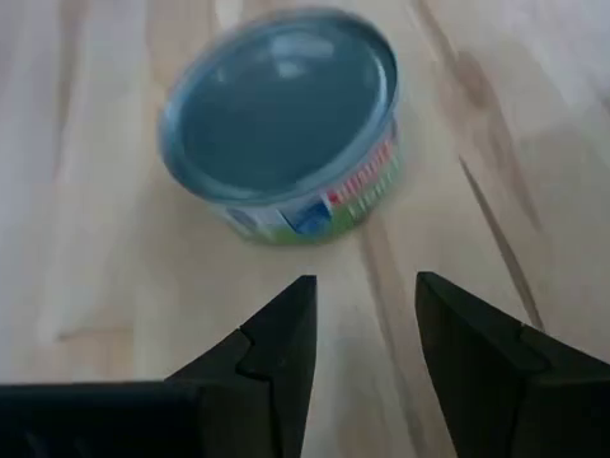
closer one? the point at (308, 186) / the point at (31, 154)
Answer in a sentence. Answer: The point at (308, 186) is closest.
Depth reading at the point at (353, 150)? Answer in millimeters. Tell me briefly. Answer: Looks like 122mm.
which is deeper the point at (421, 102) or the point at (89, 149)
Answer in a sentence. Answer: My answer is the point at (89, 149).
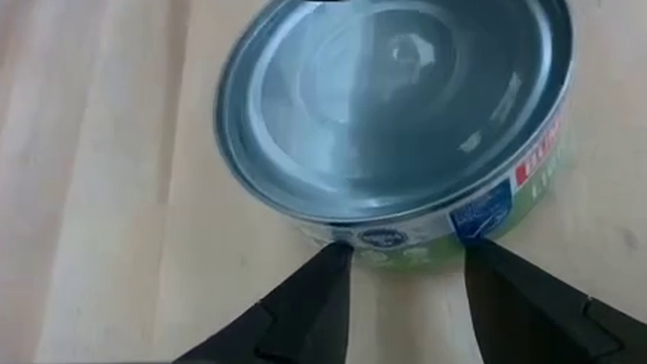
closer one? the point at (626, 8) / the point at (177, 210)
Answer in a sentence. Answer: The point at (626, 8) is closest.
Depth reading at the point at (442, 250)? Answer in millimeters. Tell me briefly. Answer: Looks like 114mm.
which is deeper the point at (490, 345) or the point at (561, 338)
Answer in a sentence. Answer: My answer is the point at (490, 345).
